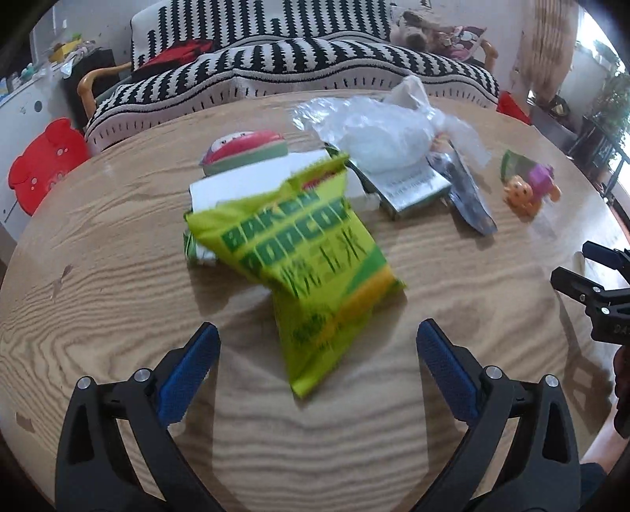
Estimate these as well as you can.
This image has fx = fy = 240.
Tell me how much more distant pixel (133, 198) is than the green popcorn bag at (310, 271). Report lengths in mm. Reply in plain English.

I'd say 101 mm.

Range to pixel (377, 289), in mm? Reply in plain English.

Estimated at 93 mm.

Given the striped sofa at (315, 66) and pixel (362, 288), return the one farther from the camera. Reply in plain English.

The striped sofa at (315, 66) is more distant.

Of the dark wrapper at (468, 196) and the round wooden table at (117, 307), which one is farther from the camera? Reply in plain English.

The dark wrapper is more distant.

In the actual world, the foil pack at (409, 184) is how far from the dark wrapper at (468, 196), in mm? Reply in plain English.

Straight line: 47 mm.

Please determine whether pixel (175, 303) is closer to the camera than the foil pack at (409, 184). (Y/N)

Y.

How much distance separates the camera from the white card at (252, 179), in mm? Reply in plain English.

124 mm or so.

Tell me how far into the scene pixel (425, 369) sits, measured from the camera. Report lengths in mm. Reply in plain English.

Pixel (425, 369) sits about 103 mm away.

